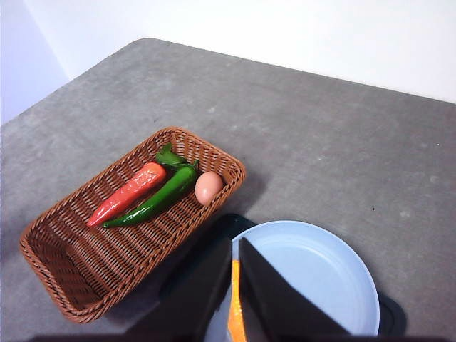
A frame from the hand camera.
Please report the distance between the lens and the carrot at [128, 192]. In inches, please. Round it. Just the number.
19
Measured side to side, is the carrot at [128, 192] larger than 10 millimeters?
Yes
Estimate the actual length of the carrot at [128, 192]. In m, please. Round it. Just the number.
0.14
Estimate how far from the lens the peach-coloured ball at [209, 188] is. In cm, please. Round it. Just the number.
47
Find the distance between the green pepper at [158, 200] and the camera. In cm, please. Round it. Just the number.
48
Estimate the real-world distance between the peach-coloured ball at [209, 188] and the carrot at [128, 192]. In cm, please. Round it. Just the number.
13
